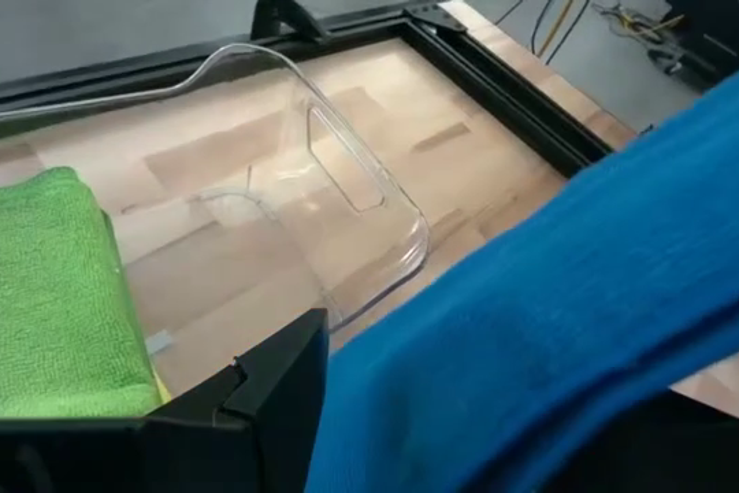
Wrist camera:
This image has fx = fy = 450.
Operator: Find the gripper-frame vertical offset from the pointing axis to the lime green towel seen at <39, 351>. (in centimeters) Leave out the unit. Positive means up.
Robot: -4.1
Operator: Tell me the gap between the fingertips and the blue towel seen at <643, 280>. (in centimeters) Leave out the unit.
Robot: 5.5
Operator: Left or right: where is the lime green towel seen at <39, 351> relative to the jaws?
Robot: left
